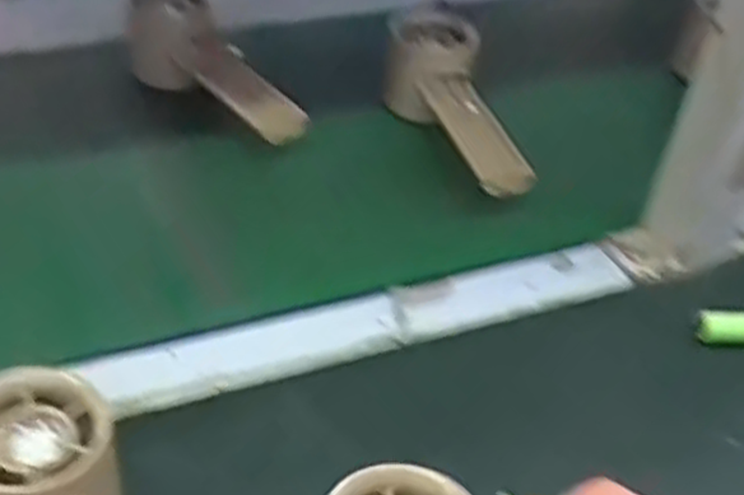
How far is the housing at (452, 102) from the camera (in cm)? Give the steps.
Endpoints: (420, 4), (496, 198)
Physical span ≈ 13.0 cm
Span in pixels = √((496 - 420)² + (198 - 4)²) = 208 px
Focal length ≈ 880 px
Distance from the camera = focal length · physical span / span in pixels = 880 · 13.0 / 208 = 55.0 cm
